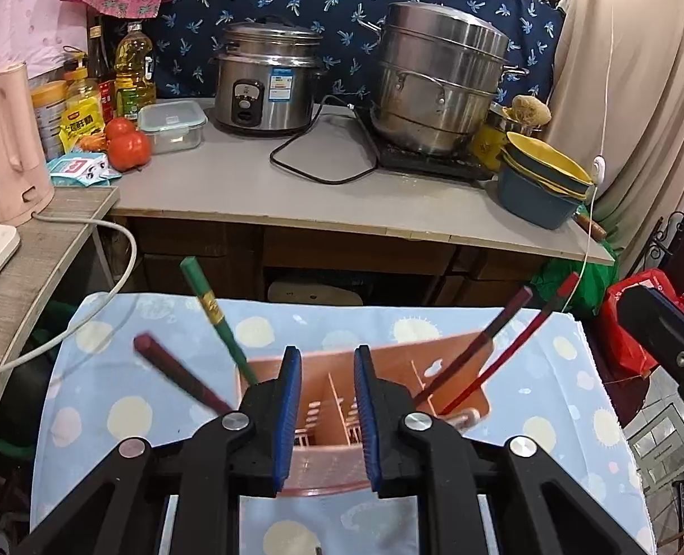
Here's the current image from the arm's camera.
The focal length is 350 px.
further back: the surface at x=328, y=551 or the surface at x=85, y=134	the surface at x=85, y=134
d_depth(the surface at x=370, y=338, the surface at x=270, y=436)	13.4 inches
the surface at x=560, y=46 z-depth	27.5 inches
nearer item, the surface at x=203, y=326 vs the surface at x=224, y=154	the surface at x=203, y=326
straight-line distance the surface at x=85, y=134 to the surface at x=560, y=46	50.0 inches
range the surface at x=370, y=338 to the surface at x=224, y=154	19.3 inches
